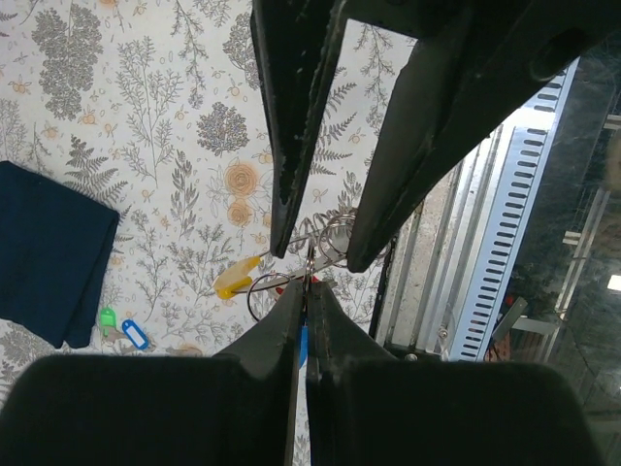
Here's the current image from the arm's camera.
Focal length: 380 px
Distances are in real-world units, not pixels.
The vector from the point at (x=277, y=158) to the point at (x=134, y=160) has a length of 43 centimetres.
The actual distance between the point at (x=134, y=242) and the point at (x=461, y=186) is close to 40 centimetres.
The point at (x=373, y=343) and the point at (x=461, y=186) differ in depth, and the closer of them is the point at (x=373, y=343).
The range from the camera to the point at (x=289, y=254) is 46 centimetres.
